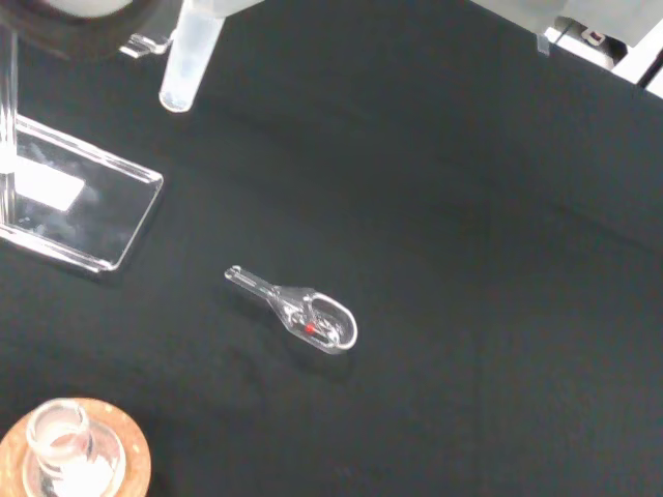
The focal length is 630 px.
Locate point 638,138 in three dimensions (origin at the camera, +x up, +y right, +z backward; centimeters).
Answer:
(14.3, 39.1, -82.1)

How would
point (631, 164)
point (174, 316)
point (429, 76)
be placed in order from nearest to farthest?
point (174, 316) < point (429, 76) < point (631, 164)

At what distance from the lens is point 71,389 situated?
38.4 centimetres

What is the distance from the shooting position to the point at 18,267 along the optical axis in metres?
0.415

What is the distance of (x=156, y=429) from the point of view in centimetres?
39.0

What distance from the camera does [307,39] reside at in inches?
26.59

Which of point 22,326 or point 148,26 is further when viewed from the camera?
point 22,326

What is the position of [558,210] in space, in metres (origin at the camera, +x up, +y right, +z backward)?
(0.041, 0.235, -0.668)

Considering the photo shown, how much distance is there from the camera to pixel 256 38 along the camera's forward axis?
2.116 ft

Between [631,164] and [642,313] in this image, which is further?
[631,164]

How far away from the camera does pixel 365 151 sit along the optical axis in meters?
0.608

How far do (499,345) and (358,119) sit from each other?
0.260 m

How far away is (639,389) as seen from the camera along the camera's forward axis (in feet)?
1.846

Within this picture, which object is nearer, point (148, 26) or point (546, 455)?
point (148, 26)

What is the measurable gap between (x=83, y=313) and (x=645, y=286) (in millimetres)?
536

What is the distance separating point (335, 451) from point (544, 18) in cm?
115.6

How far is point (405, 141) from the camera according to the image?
0.639 m

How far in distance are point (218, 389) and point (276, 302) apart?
0.077 metres

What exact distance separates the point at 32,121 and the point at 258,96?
19.9 cm

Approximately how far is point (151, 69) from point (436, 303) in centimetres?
32.3

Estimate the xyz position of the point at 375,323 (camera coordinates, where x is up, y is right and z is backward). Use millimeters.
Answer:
(-58, 32, -495)

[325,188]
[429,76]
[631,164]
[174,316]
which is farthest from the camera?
[631,164]

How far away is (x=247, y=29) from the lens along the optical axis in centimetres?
64.7
